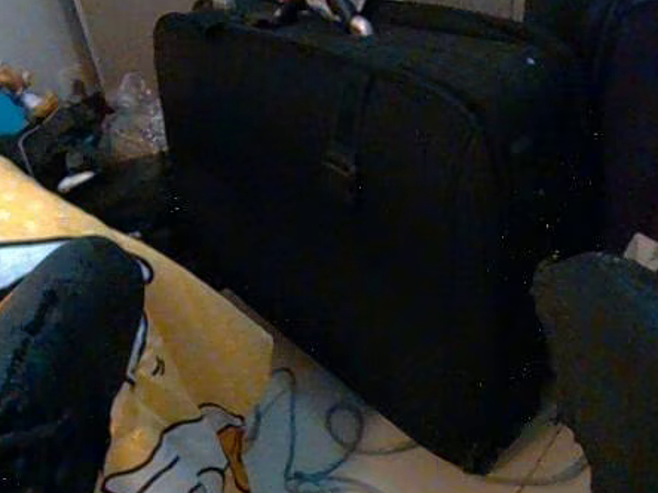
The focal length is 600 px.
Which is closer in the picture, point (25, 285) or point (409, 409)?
point (25, 285)

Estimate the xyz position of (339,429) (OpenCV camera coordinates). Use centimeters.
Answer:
(1.5, 29.1, 97.4)

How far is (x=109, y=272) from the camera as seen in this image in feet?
0.289

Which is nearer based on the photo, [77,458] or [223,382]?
[77,458]

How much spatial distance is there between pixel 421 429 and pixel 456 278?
1.037ft

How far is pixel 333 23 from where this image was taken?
75.7 centimetres

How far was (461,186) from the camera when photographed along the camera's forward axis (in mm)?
617

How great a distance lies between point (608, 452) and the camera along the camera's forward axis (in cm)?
8.4

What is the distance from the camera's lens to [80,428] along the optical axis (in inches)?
2.82

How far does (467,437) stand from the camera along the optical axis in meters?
0.837

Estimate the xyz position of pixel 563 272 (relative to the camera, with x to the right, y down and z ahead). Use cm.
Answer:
(3.7, 0.4, 9.7)

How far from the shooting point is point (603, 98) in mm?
693

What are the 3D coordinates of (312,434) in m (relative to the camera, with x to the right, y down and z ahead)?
(-0.027, 0.298, 0.972)

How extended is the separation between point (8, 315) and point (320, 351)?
94.6cm

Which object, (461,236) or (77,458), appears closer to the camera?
(77,458)

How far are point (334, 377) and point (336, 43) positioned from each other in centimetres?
58.6

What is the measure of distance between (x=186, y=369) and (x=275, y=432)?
40.1 centimetres

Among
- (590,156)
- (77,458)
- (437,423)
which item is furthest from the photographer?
(437,423)

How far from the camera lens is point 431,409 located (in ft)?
2.797

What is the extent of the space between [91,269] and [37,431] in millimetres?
27

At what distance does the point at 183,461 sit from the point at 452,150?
40.7cm

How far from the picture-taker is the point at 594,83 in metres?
0.694

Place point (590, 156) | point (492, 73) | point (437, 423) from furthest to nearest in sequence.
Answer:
point (437, 423)
point (590, 156)
point (492, 73)
